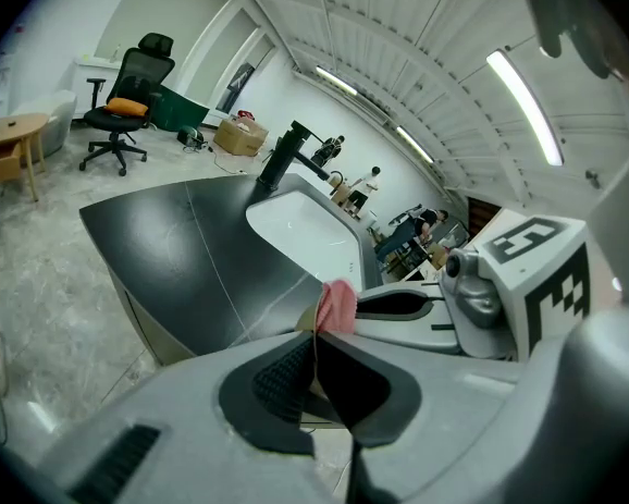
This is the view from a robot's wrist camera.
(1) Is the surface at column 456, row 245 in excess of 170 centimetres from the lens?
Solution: yes
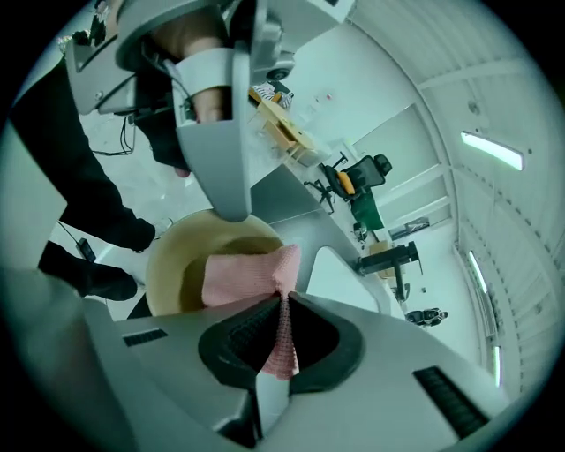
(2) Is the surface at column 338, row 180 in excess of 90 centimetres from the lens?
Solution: yes
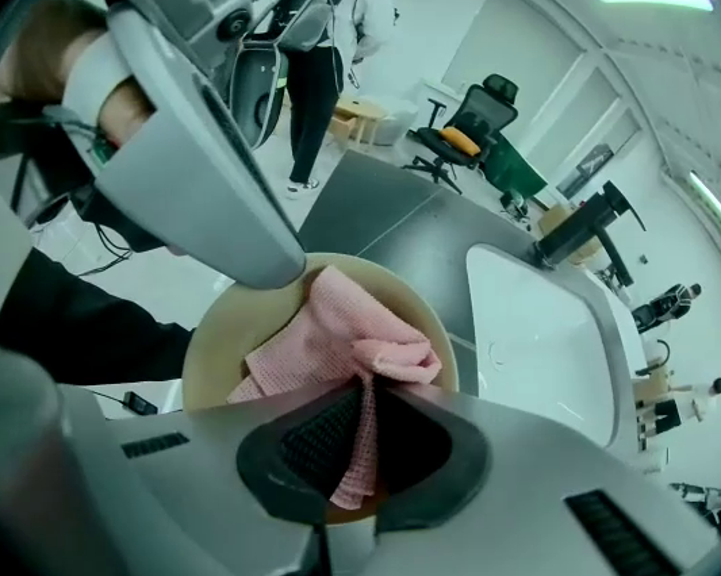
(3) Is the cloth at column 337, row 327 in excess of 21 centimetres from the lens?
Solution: no
